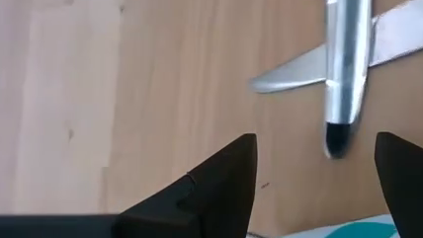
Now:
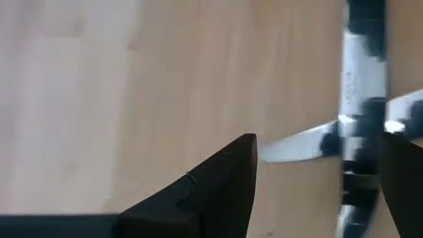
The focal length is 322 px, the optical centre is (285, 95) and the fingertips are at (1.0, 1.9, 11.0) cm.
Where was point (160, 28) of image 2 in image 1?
out of view
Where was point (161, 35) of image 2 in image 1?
out of view
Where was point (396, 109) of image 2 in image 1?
[386, 23]
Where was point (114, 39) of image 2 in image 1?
[105, 3]
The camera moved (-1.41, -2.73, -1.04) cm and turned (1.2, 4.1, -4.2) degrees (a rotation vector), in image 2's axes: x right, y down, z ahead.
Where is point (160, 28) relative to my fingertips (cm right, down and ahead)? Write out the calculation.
Match in image 1: out of view, so can't triangulate
Depth ≈ 18.6 cm
Right of the camera = (x - centre x) · depth / focal length = (160 - 285) · 18.6 / 322 = -7.2 cm
Down from the camera = (y - centre y) · depth / focal length = (28 - 95) · 18.6 / 322 = -3.9 cm
Offset = (right, down, depth) - fingertips = (-7.2, -3.9, 18.6) - (1.0, 1.9, 11.0) = (-8.2, -5.8, 7.6) cm
If I closed now, would that point be between the fingertips? no
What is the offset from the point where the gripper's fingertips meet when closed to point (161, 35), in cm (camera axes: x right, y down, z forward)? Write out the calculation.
Match in image 1: out of view, so can't triangulate
Depth ≈ 18.5 cm
Right of the camera = (x - centre x) · depth / focal length = (161 - 285) · 18.5 / 322 = -7.1 cm
Down from the camera = (y - centre y) · depth / focal length = (35 - 95) · 18.5 / 322 = -3.4 cm
Offset = (right, down, depth) - fingertips = (-7.1, -3.4, 18.5) - (1.0, 1.9, 11.0) = (-8.1, -5.3, 7.5) cm
If I closed now, would that point be between the fingertips? no
